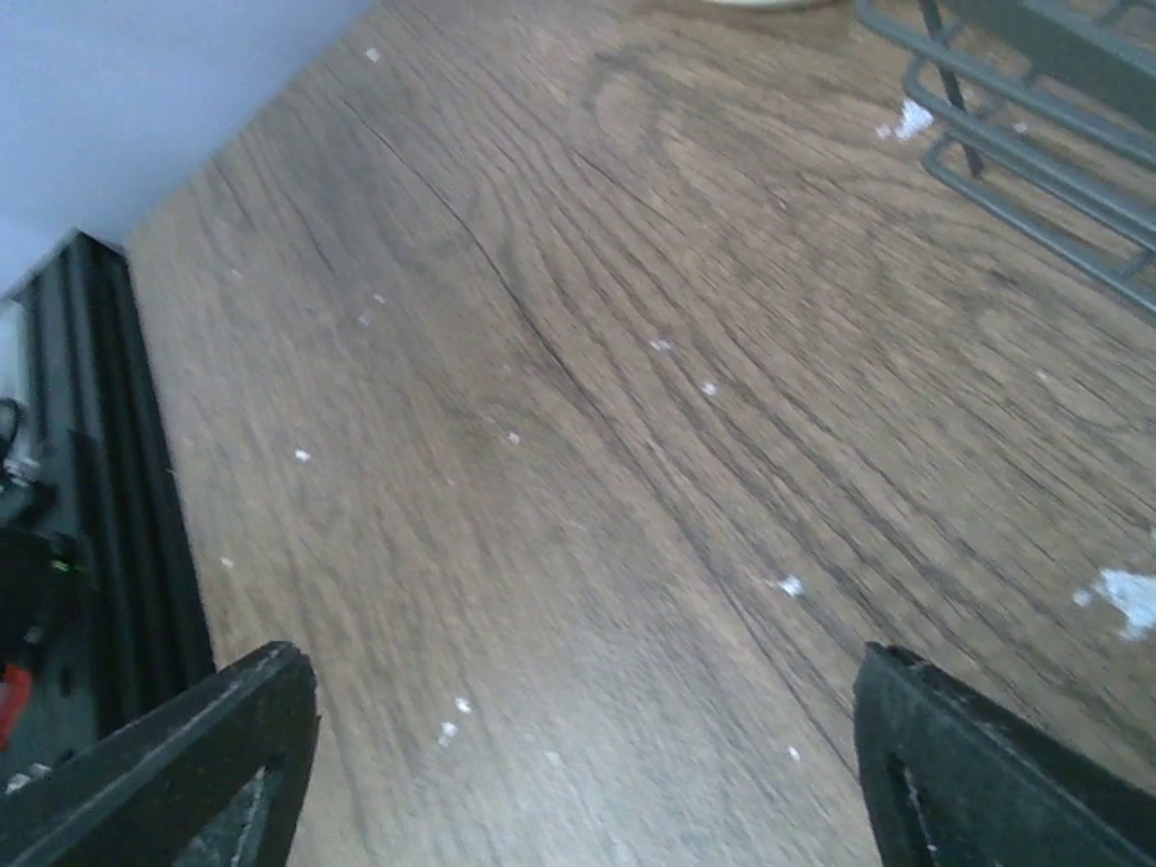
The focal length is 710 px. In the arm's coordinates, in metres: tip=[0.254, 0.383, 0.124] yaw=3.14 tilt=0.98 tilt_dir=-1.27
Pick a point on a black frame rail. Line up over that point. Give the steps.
Black frame rail: pixel (100, 452)
Where the gripper would land: (760, 741)
Gap right in the picture ~ -0.332 m
Gap up in the picture ~ 0.148 m
Picture right, in the arm's axes = (cos(yaw), sin(yaw)) = (cos(3.14), sin(3.14)) = (-1.000, 0.002)
Picture up, in the arm's axes = (-sin(yaw), cos(yaw)) = (-0.002, -1.000)
Move = gap right * picture right + gap up * picture up = -0.332 * (-1.000, 0.002) + 0.148 * (-0.002, -1.000) = (0.332, -0.149) m
Target = tip + move = (0.254, 0.383) + (0.332, -0.149) = (0.586, 0.234) m
Length of the move = sqrt(0.332**2 + (-0.149)**2) = 0.364 m
Lined up before the move (within 0.02 m)? 0.364 >= 0.02, so no
